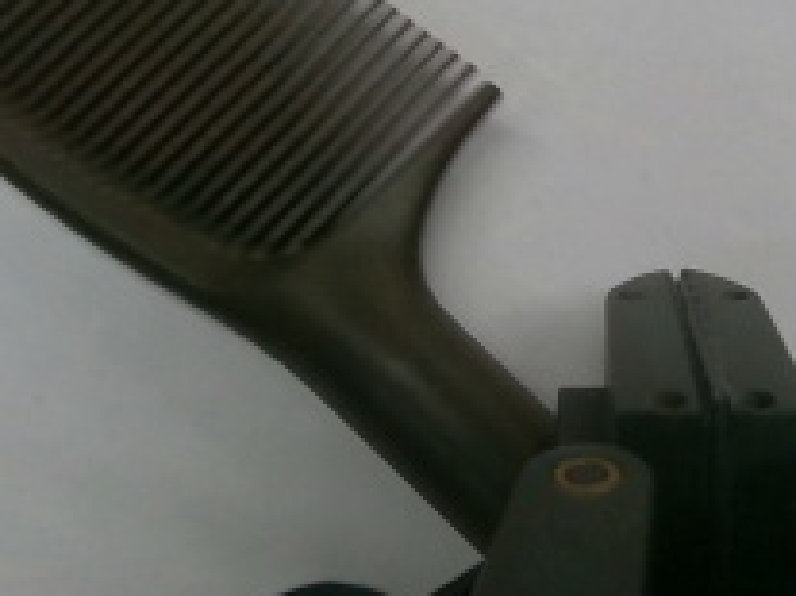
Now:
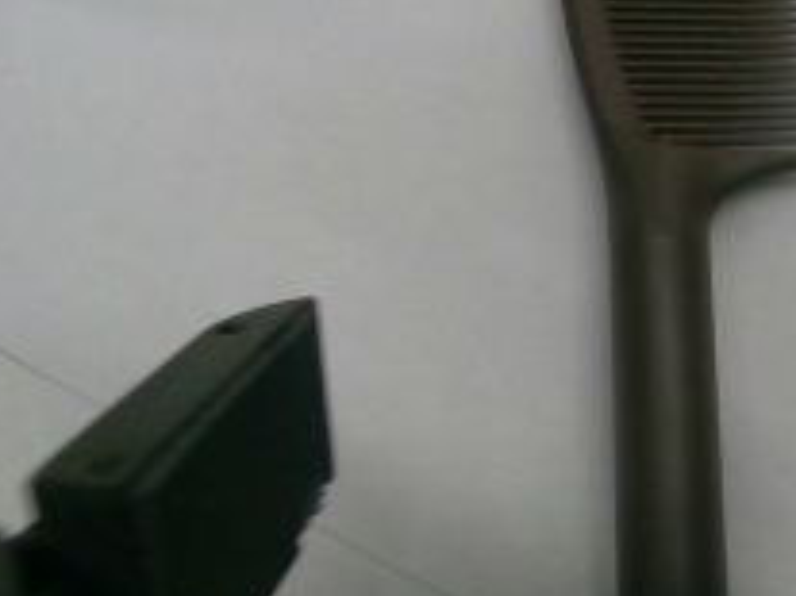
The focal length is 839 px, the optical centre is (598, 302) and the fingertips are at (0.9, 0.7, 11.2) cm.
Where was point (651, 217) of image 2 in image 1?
[371, 342]
